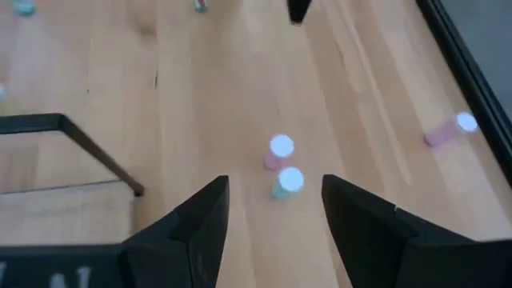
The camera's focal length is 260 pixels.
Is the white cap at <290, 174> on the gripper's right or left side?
Right.
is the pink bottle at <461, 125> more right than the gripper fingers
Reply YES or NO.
YES.
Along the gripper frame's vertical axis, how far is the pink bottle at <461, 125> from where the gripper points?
3.7 centimetres down.
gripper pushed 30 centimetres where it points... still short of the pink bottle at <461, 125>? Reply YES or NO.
NO.
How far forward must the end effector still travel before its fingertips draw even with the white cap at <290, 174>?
14.8 centimetres.
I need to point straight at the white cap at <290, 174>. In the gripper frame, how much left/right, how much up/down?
2.8 centimetres right, then 7.2 centimetres down.
